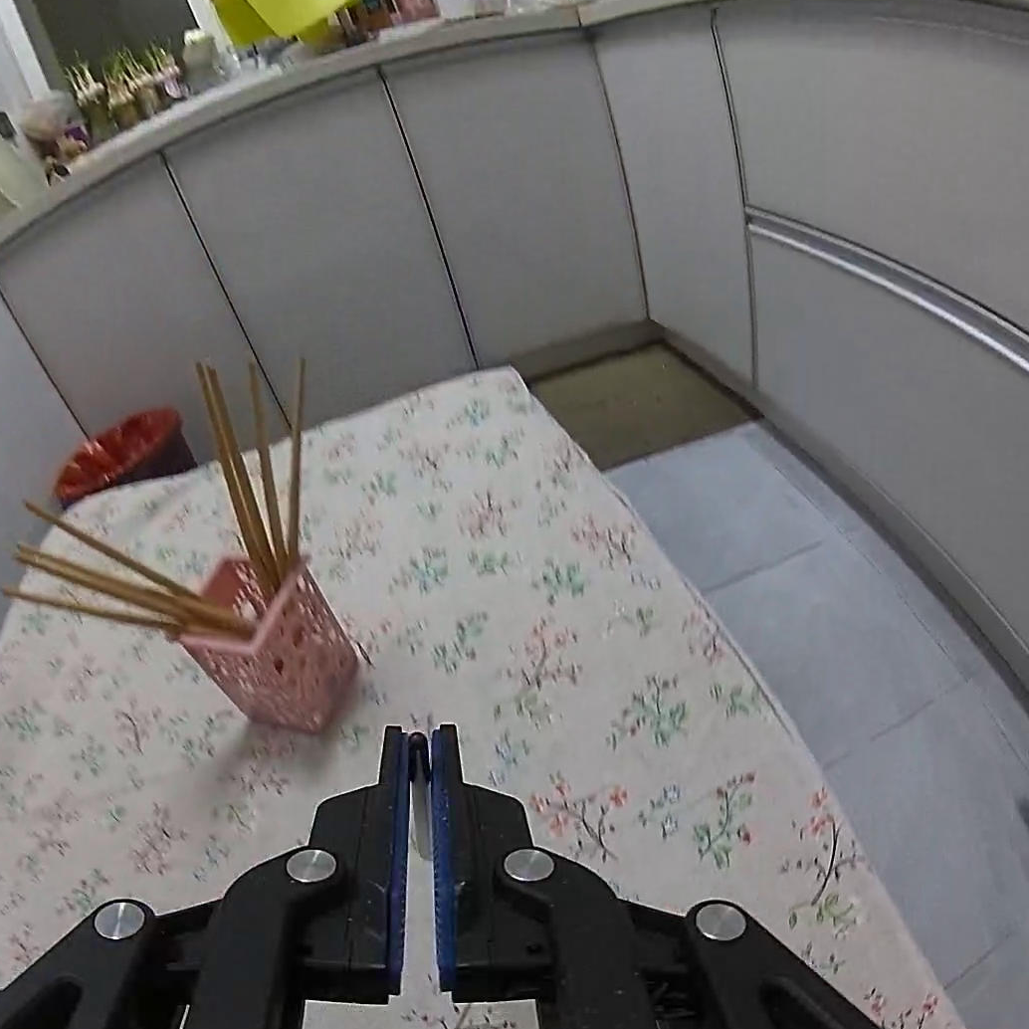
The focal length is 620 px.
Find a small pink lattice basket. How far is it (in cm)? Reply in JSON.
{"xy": [288, 675], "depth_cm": 37.2}
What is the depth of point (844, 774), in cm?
54.8
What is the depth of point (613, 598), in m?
0.41
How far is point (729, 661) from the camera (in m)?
0.34
